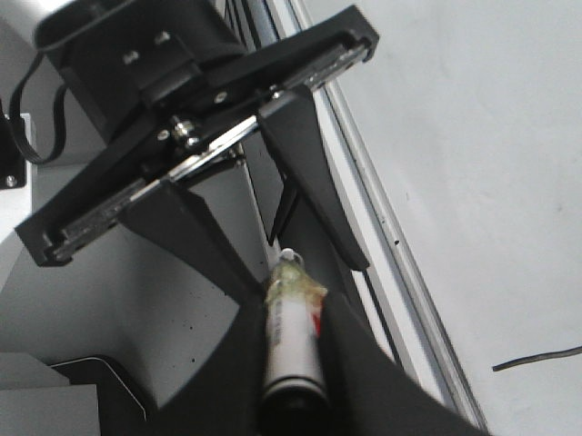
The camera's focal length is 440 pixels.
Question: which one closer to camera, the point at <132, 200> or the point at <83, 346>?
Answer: point at <132, 200>

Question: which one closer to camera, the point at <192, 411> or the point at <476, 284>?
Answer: point at <192, 411>

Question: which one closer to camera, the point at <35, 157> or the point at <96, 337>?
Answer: point at <35, 157>

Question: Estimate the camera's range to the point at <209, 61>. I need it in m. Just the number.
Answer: 0.146

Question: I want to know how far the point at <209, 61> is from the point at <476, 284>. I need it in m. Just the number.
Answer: 0.199

